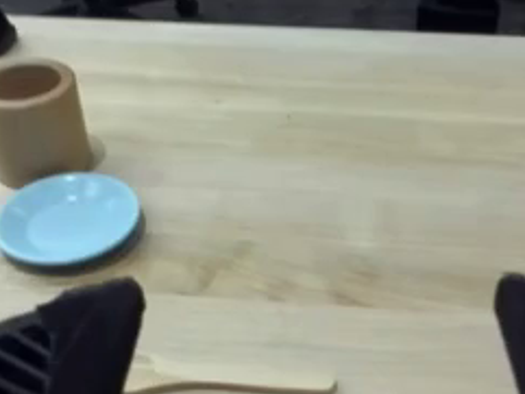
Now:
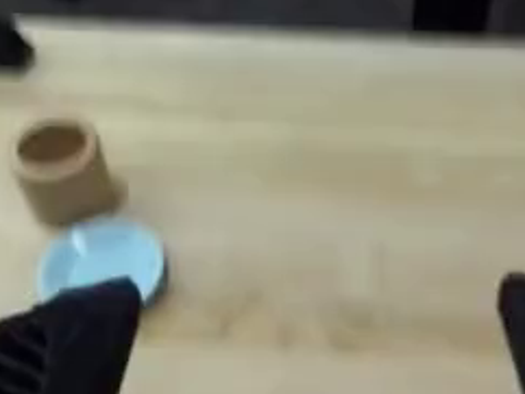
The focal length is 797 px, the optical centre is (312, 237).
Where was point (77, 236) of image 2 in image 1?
[43, 188]
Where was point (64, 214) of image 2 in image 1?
[30, 161]
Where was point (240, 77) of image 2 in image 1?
[234, 59]
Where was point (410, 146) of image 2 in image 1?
[417, 117]
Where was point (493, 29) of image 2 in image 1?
hidden
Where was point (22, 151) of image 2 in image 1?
out of view
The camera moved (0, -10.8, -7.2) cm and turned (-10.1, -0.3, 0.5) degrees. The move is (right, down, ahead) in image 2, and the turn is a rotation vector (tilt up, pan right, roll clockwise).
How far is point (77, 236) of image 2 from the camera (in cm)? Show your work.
Same point in image 1: (43, 188)
Lens distortion: small
With the camera's turn undone = (43, 188) rotated by (10.1, 0.3, -0.5) degrees = (39, 47)
Disparity in y = 47 - 236 = -189 px
Pixels from centre = 47 - 237 = -190 px
Depth = (focal length × move down - pixels from centre × move ahead) / disparity = (797 × (-10.8) - (-190) × (-7.2)) / (-189) = (-8607.6 - 1368) / (-189) = -9975.6 / (-189) = 52.8 cm
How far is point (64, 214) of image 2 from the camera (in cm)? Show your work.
Same point in image 1: (30, 161)
Lens distortion: small
With the camera's turn undone = (30, 161) rotated by (10.1, 0.3, -0.5) degrees = (24, 18)
Disparity in y = 18 - 214 = -196 px
Pixels from centre = 18 - 237 = -219 px
Depth = (focal length × move down - pixels from centre × move ahead) / disparity = (797 × (-10.8) - (-219) × (-7.2)) / (-196) = (-8607.6 - 1576.8) / (-196) = -10184.4 / (-196) = 52.0 cm
